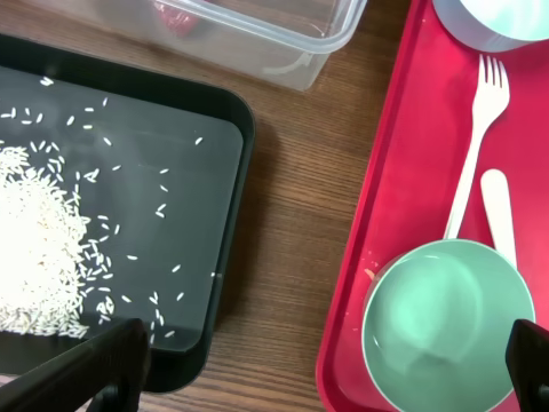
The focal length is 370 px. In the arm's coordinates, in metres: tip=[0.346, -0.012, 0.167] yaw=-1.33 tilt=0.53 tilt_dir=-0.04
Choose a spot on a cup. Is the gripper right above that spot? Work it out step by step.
Cup: pixel (448, 298)
Spot straight below the gripper: (290, 265)
Offset right in the image ≈ 0.120 m
Offset up in the image ≈ -0.025 m
Image right, in the arm's axes = (cos(yaw), sin(yaw)) = (cos(-1.33), sin(-1.33)) = (0.238, -0.971)
Image up, in the arm's axes = (-sin(yaw), cos(yaw)) = (0.971, 0.238)
Move = offset right · image right + offset up · image up = 0.120 · (0.238, -0.971) + (-0.025) · (0.971, 0.238) = (0.004, -0.122) m
Target = tip + move = (0.346, -0.012) + (0.004, -0.122) = (0.350, -0.134) m
Length of the move = √(0.004² + (-0.122)²) = 0.122 m
Lined up (within 0.02 m)? 0.122 ≥ 0.02, so no
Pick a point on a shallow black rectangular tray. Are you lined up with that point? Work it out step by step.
Shallow black rectangular tray: pixel (1, 353)
Spot straight below the gripper: (290, 265)
Offset right in the image ≈ -0.174 m
Offset up in the image ≈ -0.049 m
Image right, in the arm's axes = (cos(yaw), sin(yaw)) = (cos(-1.33), sin(-1.33)) = (0.238, -0.971)
Image up, in the arm's axes = (-sin(yaw), cos(yaw)) = (0.971, 0.238)
Move = offset right · image right + offset up · image up = -0.174 · (0.238, -0.971) + (-0.049) · (0.971, 0.238) = (-0.089, 0.157) m
Target = tip + move = (0.346, -0.012) + (-0.089, 0.157) = (0.257, 0.145) m
Length of the move = √((-0.089)² + 0.157²) = 0.180 m
Lined up (within 0.02 m)? 0.180 ≥ 0.02, so no
